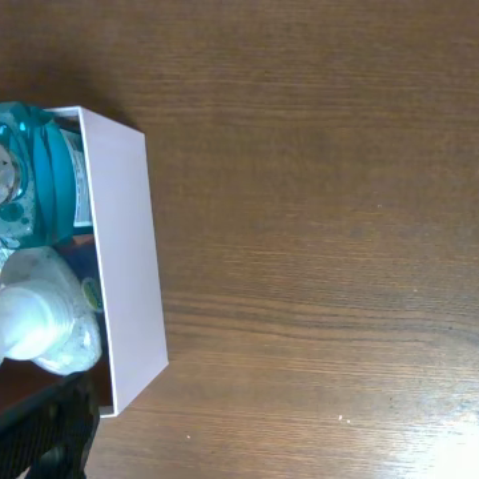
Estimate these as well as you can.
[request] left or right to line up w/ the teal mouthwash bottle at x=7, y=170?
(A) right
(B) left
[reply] (B)
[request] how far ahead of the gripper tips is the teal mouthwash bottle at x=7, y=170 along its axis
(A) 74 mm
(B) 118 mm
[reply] (B)
